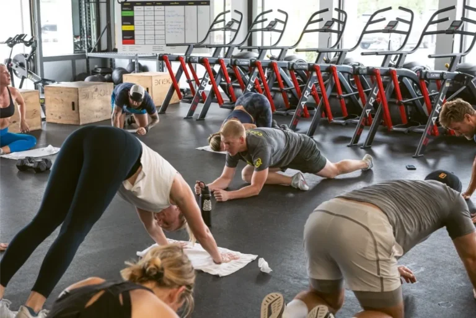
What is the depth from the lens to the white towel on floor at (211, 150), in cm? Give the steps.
Edge pixels: (196, 147), (226, 153)
True size parallel to the image plane ≈ 33.3 cm
Apparent size = √((226 - 196)² + (153 - 147)²) = 31 px
Focal length ≈ 590 px
Distance = focal length × true size / apparent size = 590 × 33.3 / 31 = 633.8 cm
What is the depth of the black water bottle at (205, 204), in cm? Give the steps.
Edge pixels: (203, 182), (205, 224)
True size parallel to the image plane ≈ 28.0 cm
Apparent size = √((205 - 203)² + (224 - 182)²) = 42 px
Distance = focal length × true size / apparent size = 590 × 28.0 / 42 = 393.3 cm
